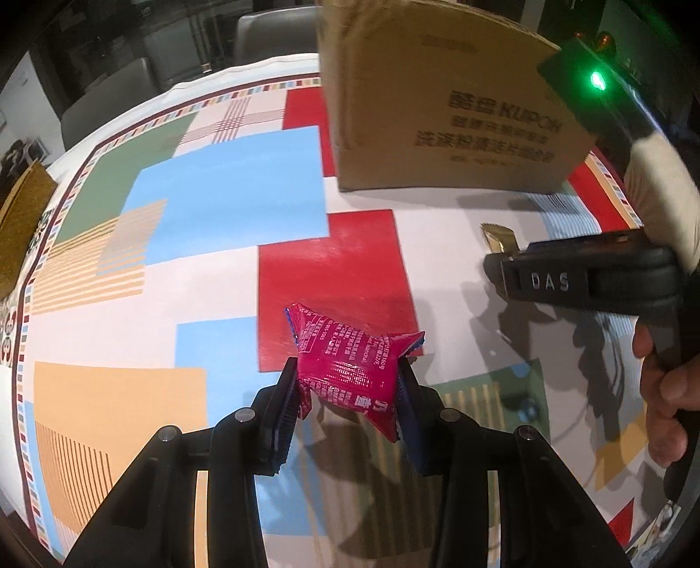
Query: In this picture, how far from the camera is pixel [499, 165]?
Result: approximately 17.2 centimeters
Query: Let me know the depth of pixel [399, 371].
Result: approximately 10.0 centimeters
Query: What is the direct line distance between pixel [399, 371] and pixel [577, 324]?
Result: approximately 17.1 centimeters
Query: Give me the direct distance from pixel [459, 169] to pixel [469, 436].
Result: approximately 18.6 centimeters
